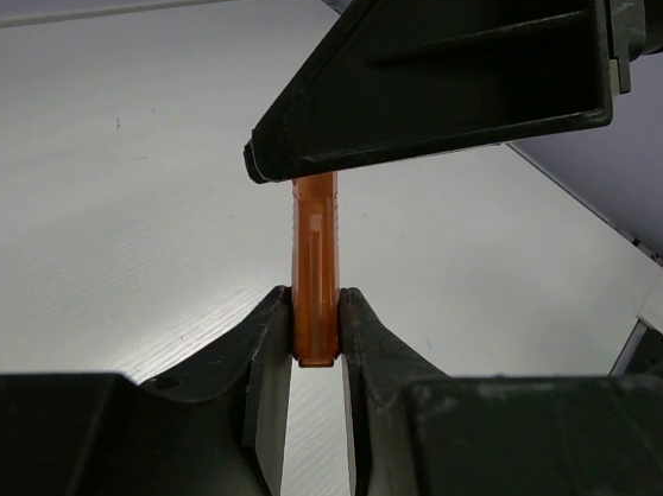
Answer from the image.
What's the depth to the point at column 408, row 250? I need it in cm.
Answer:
47.7
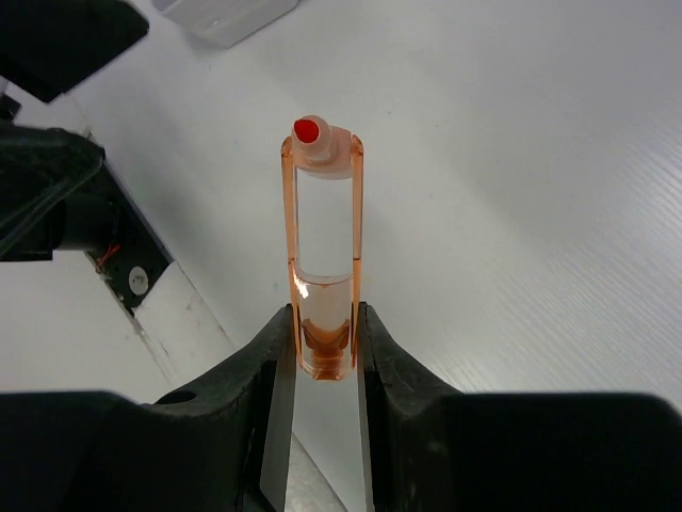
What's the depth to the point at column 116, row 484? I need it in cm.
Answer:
3.7
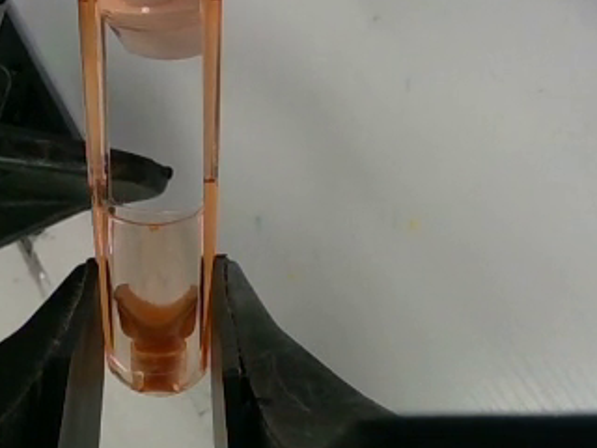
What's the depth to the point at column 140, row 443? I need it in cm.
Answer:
44.8
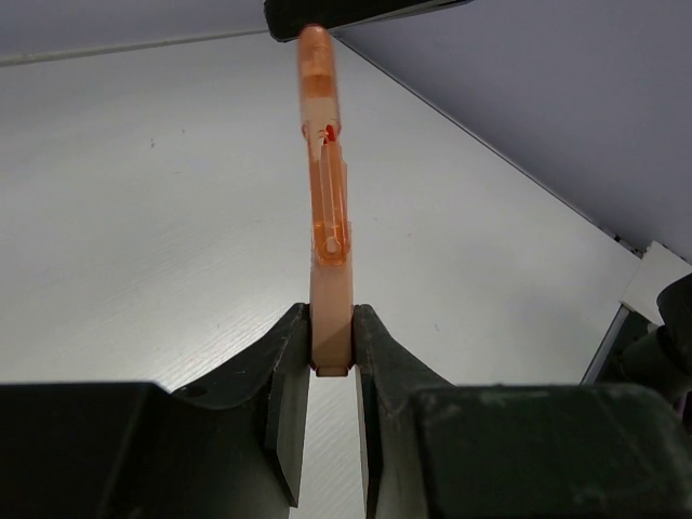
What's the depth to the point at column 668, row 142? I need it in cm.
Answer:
57.8
